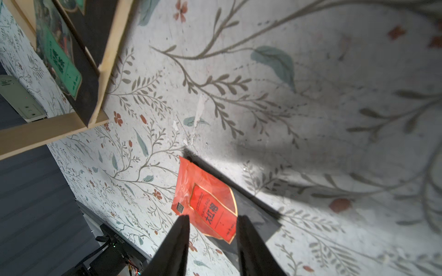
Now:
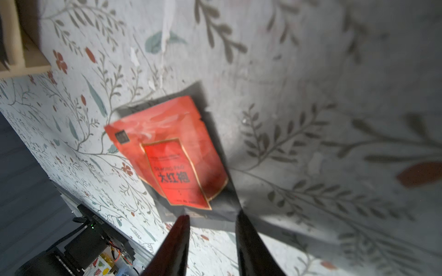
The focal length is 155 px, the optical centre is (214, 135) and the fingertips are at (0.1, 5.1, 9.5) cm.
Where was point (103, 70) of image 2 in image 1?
[151, 128]
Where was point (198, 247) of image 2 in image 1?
[213, 260]
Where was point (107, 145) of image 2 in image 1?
[143, 176]
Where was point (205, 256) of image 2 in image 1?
[219, 269]
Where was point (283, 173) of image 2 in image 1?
[270, 201]
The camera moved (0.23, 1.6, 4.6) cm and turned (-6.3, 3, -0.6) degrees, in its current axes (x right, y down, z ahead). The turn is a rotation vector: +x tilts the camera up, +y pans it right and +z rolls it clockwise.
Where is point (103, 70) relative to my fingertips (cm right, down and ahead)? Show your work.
Same point in image 1: (151, 128)
Lens distortion: small, but non-square pixels can throw off triangulation
Depth ~ 9.9 cm
Right of the camera ~ -7.0 cm
Down from the camera ~ -3.9 cm
Offset = (right, down, depth) - fingertips = (-7.0, -3.9, 9.9) - (0.1, 5.1, 9.5) = (-7.1, -9.0, 0.4) cm
Between the fingers? no
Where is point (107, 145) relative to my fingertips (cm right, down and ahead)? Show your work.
Same point in image 1: (143, 176)
Lens distortion: small
Corrected for the turn = (143, 176) rotated by (6.3, -3, 0.6) degrees = (134, 158)
Shift in x = 134 - 107 = 27 px
Pixels from centre = 134 - 214 = -80 px
Depth = (focal length * move right - pixels from centre * move ahead) / shift = (155 * 0.23 - (-80) * 4.6) / 27 = (35.65 - (-368)) / 27 = 403.65 / 27 = 14.9 cm
Right of the camera = (x - centre x) * depth / focal length = (107 - 214) * 14.9 / 155 = -10.3 cm
Down from the camera = (y - centre y) * depth / focal length = (145 - 135) * 14.9 / 155 = 1.0 cm
Offset = (right, down, depth) - fingertips = (-10.3, 1.0, 14.9) - (0.1, 5.1, 9.5) = (-10.4, -4.1, 5.4) cm
Between the fingers? no
